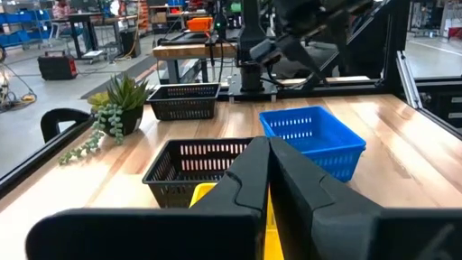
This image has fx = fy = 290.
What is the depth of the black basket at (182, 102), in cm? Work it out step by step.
Physical size ≈ 14.1 cm
Edges: (150, 103), (215, 101)
Size in the image = √((215 − 150)² + (103 − 101)²) = 65 px
Depth = focal length × physical size / size in the image = 290 × 14.1 / 65 = 62.9 cm
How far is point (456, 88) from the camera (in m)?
0.745
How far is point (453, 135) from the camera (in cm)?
52.1
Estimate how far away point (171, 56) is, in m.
1.744
